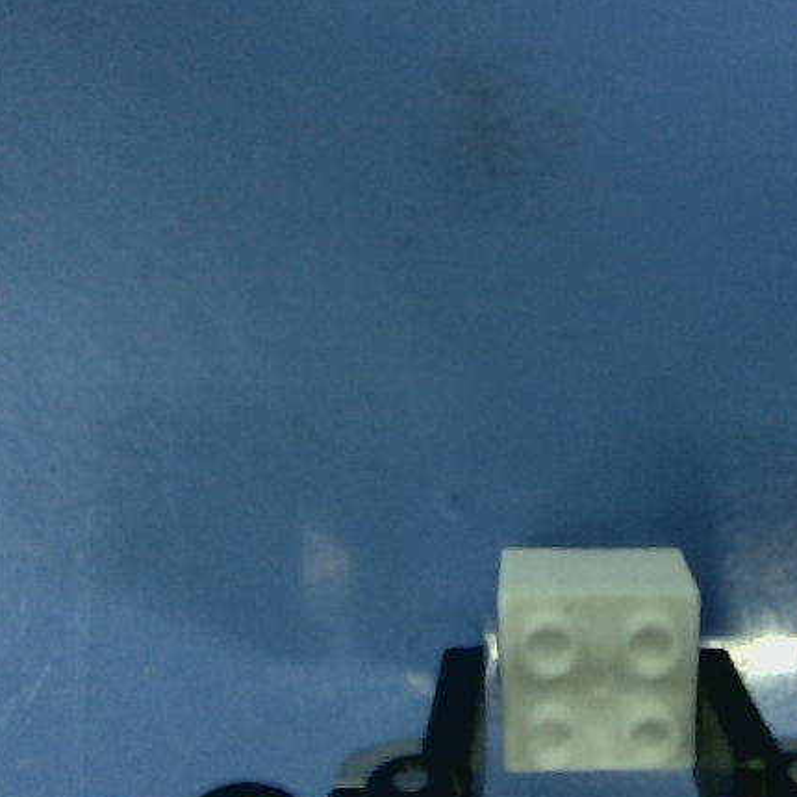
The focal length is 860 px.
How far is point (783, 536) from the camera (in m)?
0.164
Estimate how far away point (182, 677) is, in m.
0.161
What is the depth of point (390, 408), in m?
0.158
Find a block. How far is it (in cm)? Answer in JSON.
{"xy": [599, 625], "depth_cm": 14.1}
